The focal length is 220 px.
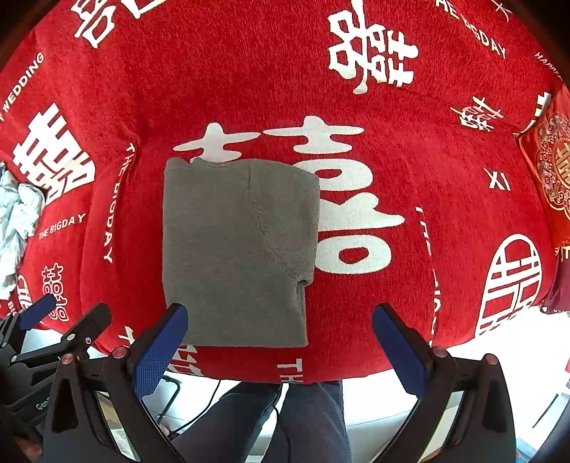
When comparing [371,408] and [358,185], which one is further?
[371,408]

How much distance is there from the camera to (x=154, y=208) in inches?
15.86

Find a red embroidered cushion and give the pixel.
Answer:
(548, 164)

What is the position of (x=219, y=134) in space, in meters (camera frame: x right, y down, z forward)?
(-0.135, -0.245, 0.438)

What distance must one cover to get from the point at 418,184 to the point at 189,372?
24.01 inches

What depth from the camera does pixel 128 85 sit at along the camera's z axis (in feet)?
0.979

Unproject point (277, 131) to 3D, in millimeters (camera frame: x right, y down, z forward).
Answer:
(-5, -238, 426)

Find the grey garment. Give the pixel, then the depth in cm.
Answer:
(234, 249), 33.6 cm

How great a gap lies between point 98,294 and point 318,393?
0.617 meters

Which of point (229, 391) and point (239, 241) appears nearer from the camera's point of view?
point (239, 241)

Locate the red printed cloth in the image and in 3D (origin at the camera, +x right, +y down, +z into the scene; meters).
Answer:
[428, 142], at (0.359, -0.243, 0.396)

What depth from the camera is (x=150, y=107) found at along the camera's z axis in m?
0.367

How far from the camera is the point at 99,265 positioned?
15.41 inches

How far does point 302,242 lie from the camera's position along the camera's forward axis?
1.083ft

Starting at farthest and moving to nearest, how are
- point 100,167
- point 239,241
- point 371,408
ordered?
point 371,408 > point 100,167 > point 239,241

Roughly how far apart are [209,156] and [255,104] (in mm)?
156

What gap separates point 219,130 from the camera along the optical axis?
438mm

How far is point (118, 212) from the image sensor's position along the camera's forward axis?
1.343 ft

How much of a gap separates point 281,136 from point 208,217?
0.230 metres

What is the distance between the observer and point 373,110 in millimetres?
414
